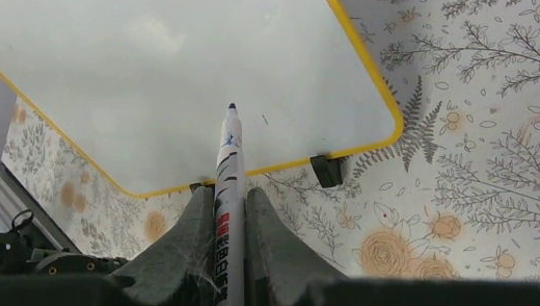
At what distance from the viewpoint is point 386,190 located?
38.4 cm

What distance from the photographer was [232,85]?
366mm

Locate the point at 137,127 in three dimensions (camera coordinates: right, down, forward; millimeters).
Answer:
(-134, -26, 445)

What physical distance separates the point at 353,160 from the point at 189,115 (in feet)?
0.506

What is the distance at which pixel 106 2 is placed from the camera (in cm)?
33.8

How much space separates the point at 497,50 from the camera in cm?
34.1

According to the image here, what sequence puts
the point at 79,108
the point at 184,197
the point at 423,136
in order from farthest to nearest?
the point at 184,197 → the point at 79,108 → the point at 423,136

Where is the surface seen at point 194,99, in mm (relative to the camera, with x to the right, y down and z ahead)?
(-67, -48, 394)

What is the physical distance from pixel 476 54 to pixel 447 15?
4.1 centimetres

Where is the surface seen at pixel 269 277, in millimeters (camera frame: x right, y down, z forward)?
(0, 21, 76)

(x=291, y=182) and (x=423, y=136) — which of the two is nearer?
(x=423, y=136)

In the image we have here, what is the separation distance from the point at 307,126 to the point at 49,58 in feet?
0.816

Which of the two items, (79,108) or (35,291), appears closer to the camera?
(35,291)

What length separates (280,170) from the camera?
425mm

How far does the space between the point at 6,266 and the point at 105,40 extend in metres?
0.194

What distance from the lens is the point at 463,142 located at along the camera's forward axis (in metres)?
0.351

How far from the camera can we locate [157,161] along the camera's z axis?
0.476 meters

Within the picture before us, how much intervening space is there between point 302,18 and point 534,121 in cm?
17.8

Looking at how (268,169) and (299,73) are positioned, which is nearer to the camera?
(299,73)

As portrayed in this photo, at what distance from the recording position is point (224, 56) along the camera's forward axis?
0.344 m

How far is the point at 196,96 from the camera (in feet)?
1.282

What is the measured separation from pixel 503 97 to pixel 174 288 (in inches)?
13.07

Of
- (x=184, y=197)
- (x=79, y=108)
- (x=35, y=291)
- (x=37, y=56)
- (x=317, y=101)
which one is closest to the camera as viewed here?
(x=35, y=291)
